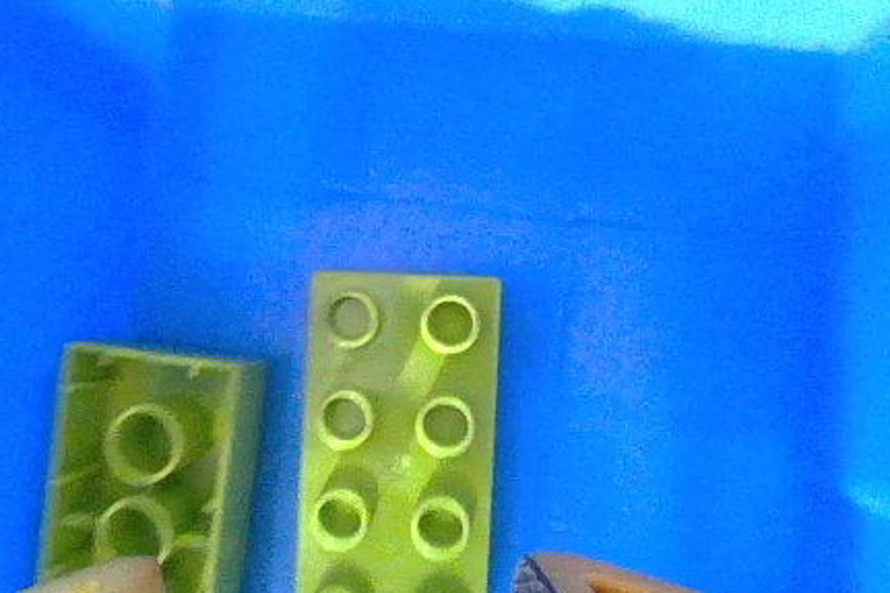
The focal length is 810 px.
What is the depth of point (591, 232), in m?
0.15
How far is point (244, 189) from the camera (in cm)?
16.1
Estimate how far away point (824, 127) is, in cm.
14.0
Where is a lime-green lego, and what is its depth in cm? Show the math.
Pixel: (403, 344)
Endpoints: (303, 467), (490, 476)
Apparent span = √((490 − 303)² + (476 − 467)²) = 187 px
True span ≈ 3.2 cm
Distance from the camera = focal length × true span ÷ apparent span = 810 × 3.2 ÷ 187 = 13.9 cm
